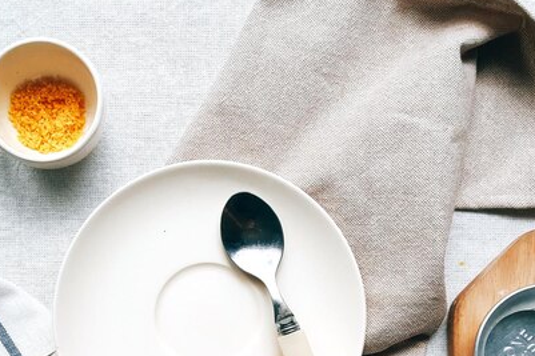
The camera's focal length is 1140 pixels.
1. what length is the spoon bowl at pixel (252,236)
about 4.4 centimeters
2. Depth estimate for the spoon bowl at pixel (252,236), please.
about 53.3 centimeters
3. Measured side to side, is the spoon bowl at pixel (252,236) larger than 1.4 centimeters?
yes
4. Estimate the distance from the camera to the small white bowl at pixel (32,70).
about 54.8 centimeters
